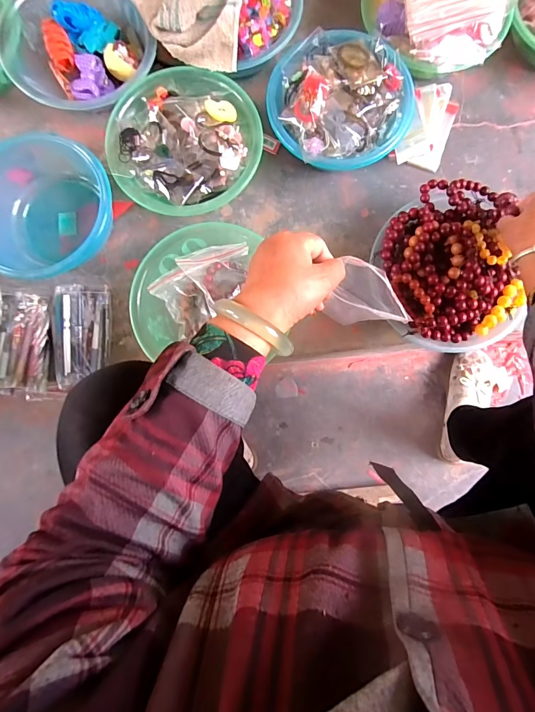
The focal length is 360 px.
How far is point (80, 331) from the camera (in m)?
0.565
